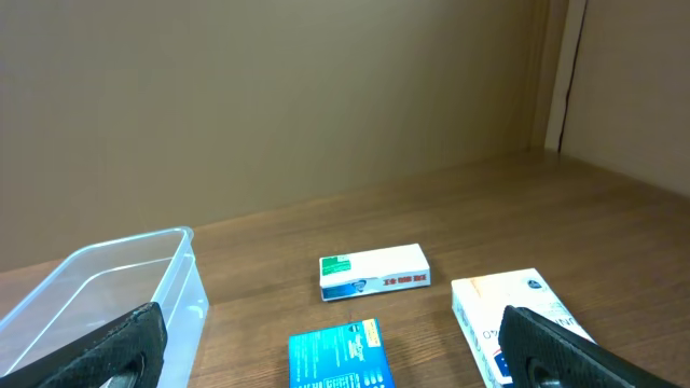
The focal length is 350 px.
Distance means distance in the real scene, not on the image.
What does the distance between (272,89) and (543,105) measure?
0.51 m

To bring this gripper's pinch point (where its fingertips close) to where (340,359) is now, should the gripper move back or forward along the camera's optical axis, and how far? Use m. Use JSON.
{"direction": "forward", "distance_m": 0.182}

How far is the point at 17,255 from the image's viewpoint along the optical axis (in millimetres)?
569

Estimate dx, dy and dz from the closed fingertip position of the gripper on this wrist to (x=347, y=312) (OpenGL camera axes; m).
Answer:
(0.006, -0.090, -0.271)

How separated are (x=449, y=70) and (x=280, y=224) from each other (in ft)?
1.28

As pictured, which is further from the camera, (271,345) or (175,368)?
(271,345)

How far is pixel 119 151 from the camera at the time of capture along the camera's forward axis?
54.1cm

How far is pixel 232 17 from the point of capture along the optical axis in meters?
0.50

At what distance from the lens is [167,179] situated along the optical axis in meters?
0.57

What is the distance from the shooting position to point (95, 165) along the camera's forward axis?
542 mm

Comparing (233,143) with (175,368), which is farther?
(233,143)

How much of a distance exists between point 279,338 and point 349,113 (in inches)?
15.01

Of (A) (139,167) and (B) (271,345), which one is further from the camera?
(A) (139,167)

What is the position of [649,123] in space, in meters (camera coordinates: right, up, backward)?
(0.454, 0.102, -0.511)

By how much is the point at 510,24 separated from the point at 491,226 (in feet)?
1.21

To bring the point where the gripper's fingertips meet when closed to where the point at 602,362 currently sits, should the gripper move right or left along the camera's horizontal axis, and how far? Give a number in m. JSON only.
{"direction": "right", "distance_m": 0.047}

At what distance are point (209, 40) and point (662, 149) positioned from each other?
26.56 inches

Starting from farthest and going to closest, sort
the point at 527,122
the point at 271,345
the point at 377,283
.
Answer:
the point at 527,122, the point at 377,283, the point at 271,345

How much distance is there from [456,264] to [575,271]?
0.12m

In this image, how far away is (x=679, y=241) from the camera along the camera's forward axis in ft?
1.27

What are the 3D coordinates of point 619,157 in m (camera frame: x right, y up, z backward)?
(0.451, 0.056, -0.562)

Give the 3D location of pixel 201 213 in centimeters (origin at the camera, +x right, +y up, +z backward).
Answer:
(-24.5, -3.7, -60.7)

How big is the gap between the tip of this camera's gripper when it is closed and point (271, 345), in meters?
0.28

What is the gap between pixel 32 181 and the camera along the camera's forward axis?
1.746 feet

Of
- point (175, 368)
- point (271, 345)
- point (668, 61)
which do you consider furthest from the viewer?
point (668, 61)

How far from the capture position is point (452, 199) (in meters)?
0.56

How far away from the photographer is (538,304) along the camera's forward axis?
281 mm
